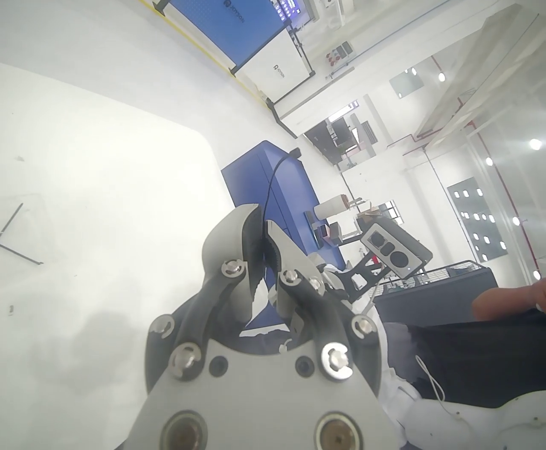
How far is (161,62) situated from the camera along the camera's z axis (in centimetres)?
180.3

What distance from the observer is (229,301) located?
8.5 centimetres

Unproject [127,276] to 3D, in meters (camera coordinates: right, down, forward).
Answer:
(-0.226, 0.085, 0.327)

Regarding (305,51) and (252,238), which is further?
(305,51)

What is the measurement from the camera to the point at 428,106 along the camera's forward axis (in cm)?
525.7

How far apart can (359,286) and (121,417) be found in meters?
0.370

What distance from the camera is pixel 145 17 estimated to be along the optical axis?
1.849 m

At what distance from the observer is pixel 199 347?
0.061 m

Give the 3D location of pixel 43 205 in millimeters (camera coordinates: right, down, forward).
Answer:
(-313, -27, 266)

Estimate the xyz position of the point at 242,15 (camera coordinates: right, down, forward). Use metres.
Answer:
(-0.298, -2.703, 2.479)

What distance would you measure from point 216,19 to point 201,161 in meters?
3.034

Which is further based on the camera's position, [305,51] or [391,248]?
[305,51]

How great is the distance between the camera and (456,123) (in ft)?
16.730

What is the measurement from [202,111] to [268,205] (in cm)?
186.0

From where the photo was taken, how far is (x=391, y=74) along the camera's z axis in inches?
146.79

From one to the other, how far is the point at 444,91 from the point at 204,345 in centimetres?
722.7

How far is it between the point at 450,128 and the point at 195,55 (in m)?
6.663

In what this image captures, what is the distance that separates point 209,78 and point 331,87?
8.100 ft

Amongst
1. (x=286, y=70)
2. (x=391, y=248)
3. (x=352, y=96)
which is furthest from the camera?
(x=352, y=96)

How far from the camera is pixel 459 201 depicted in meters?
5.525

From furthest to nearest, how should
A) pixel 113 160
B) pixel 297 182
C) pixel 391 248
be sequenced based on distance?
pixel 297 182, pixel 113 160, pixel 391 248

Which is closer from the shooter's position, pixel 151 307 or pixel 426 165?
pixel 151 307

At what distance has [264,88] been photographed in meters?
3.814
